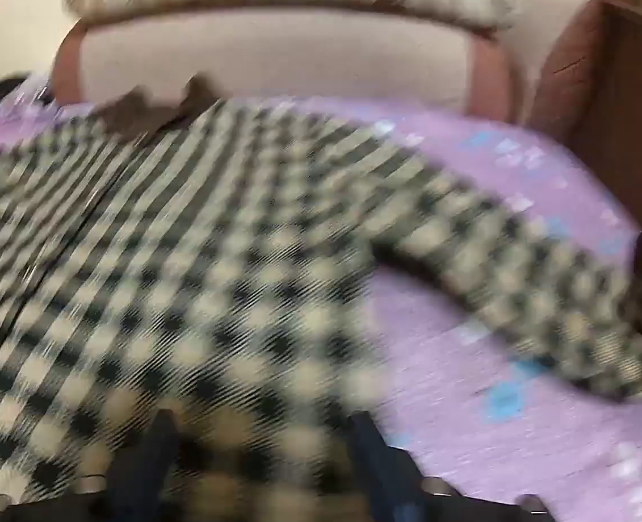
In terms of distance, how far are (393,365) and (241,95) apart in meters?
0.47

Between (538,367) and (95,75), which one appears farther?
(95,75)

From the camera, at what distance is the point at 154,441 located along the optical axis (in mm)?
82

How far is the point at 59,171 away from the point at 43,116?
335mm

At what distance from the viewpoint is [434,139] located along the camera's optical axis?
37.6cm

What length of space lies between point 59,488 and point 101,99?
1.865 ft

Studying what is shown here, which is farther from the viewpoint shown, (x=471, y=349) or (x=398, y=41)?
(x=398, y=41)

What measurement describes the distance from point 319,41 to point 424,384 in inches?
19.61

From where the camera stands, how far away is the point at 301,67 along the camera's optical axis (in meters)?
0.47

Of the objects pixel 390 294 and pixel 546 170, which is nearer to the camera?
pixel 390 294

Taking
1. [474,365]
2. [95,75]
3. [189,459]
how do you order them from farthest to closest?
[95,75]
[474,365]
[189,459]

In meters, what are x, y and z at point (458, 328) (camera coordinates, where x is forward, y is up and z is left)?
(0.177, -0.033, -0.076)

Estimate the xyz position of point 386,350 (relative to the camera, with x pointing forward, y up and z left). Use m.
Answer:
(0.162, -0.041, -0.032)

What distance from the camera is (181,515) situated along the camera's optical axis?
9.2cm

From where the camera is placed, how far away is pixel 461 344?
16.9cm

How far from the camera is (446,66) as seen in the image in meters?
0.49

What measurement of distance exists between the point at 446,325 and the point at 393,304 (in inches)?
1.23

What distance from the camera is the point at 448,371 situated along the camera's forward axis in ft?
0.51

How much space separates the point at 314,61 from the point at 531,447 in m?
0.53

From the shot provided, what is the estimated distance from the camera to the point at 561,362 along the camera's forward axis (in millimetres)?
162

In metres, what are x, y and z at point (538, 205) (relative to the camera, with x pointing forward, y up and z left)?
(0.300, 0.065, -0.220)

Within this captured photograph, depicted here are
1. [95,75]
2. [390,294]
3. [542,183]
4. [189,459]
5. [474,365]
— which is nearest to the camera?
[189,459]

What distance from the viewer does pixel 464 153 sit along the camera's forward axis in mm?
360
